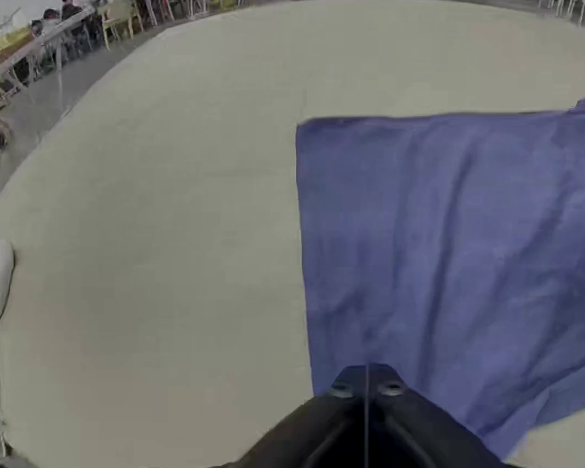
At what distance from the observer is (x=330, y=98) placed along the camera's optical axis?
1.607 feet

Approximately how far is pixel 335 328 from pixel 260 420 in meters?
0.101

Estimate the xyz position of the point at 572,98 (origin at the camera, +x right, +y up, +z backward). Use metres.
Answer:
(0.552, 0.286, -0.410)

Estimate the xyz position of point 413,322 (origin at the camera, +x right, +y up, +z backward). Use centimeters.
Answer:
(10.2, -7.8, -24.7)

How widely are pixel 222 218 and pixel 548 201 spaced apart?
386 millimetres

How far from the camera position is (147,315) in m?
0.303

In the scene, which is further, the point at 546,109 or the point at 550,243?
the point at 546,109

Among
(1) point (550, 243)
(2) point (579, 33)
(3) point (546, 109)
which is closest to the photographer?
(1) point (550, 243)

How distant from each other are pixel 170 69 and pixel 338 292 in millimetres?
802

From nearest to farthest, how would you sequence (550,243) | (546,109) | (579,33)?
(550,243), (546,109), (579,33)

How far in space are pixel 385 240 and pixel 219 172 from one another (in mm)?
243

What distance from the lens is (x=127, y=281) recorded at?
334 mm

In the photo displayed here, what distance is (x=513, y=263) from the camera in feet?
0.827

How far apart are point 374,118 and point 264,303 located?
0.977 feet

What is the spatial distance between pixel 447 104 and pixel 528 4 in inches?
220.99

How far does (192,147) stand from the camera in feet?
1.540

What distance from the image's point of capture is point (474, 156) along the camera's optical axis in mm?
332

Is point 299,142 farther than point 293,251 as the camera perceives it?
Yes

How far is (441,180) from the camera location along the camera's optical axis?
1.063 ft

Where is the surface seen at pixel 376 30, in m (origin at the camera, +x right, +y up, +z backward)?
(0.203, 0.558, -0.708)

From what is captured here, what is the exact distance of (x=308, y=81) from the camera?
54.3 centimetres

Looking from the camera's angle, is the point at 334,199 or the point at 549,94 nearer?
the point at 334,199

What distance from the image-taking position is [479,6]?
0.879m
